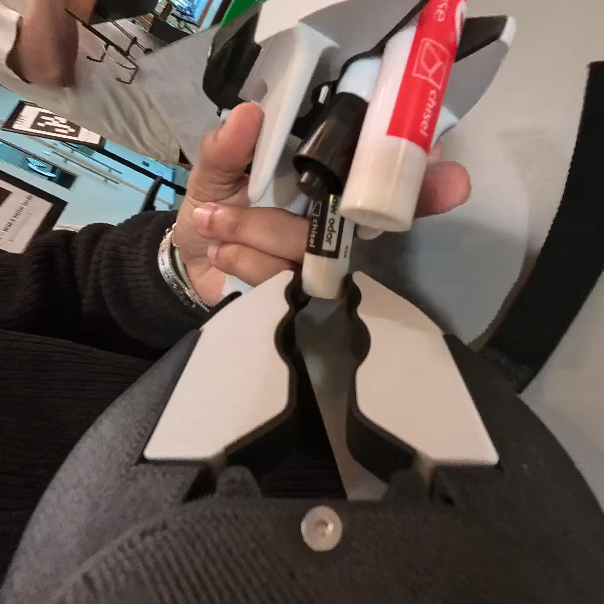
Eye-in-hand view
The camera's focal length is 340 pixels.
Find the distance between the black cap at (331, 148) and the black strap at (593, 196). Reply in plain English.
Between the black cap at (331, 148) and the black strap at (593, 196), the distance is 0.107 m.
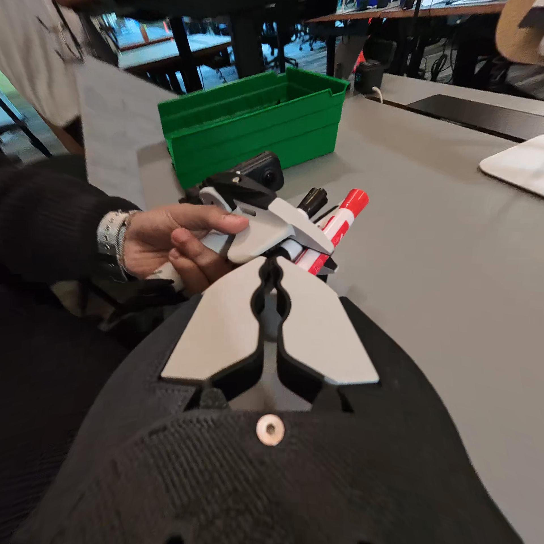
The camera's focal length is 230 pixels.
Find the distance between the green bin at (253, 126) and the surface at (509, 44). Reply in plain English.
Between the green bin at (253, 126) and the surface at (509, 44), the distance is 0.305 m.
